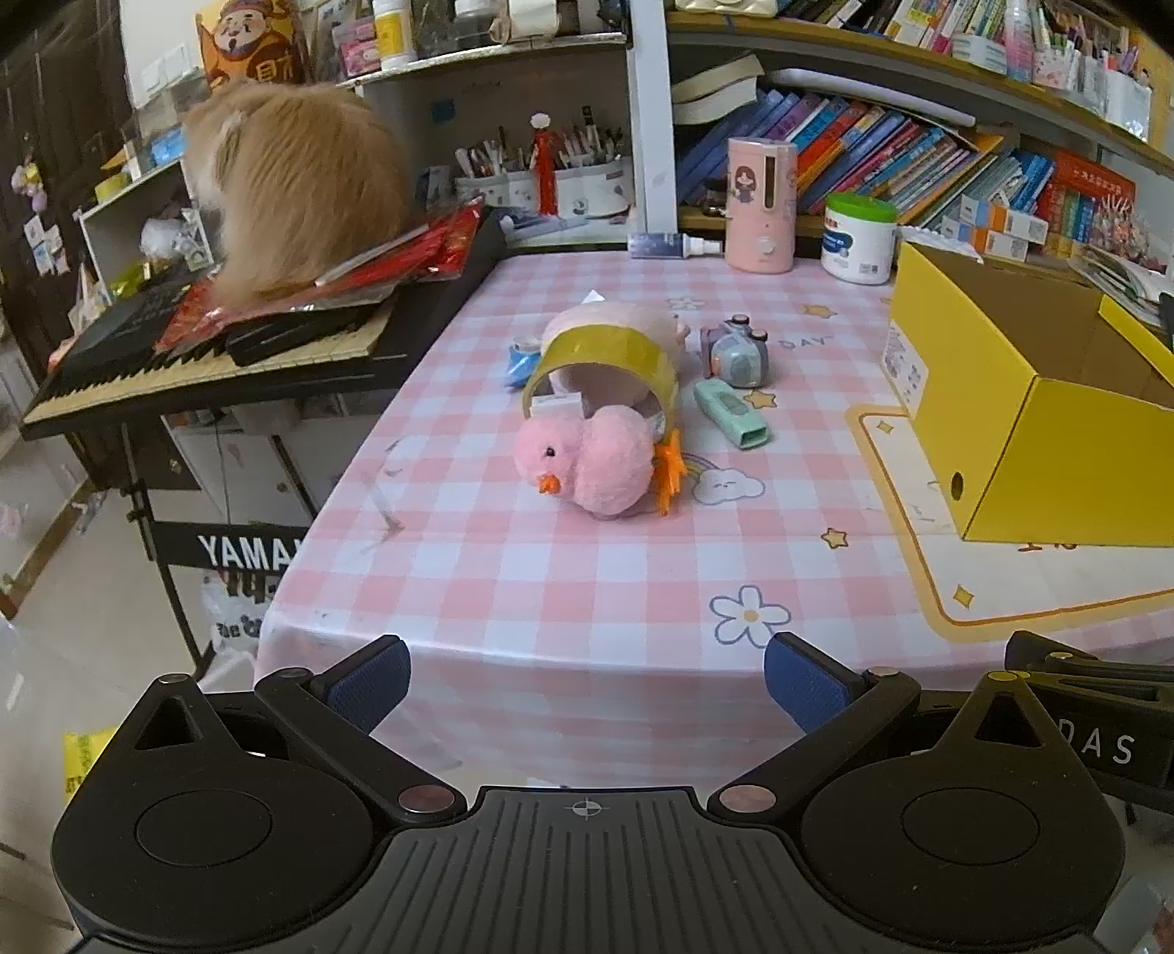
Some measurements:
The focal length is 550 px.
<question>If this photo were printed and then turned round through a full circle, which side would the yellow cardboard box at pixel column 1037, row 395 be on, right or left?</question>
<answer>Right</answer>
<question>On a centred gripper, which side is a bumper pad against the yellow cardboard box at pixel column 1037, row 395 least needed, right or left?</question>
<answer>Left</answer>
